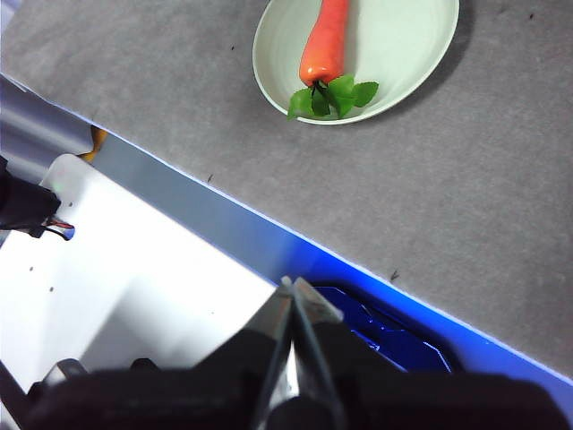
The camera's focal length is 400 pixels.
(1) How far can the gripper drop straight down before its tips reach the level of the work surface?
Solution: roughly 206 mm
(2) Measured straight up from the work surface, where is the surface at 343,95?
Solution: roughly 34 mm
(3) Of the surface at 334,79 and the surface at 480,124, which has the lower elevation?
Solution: the surface at 480,124
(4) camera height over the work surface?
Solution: roughly 332 mm
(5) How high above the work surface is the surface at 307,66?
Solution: roughly 42 mm
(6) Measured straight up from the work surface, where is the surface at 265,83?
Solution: roughly 24 mm
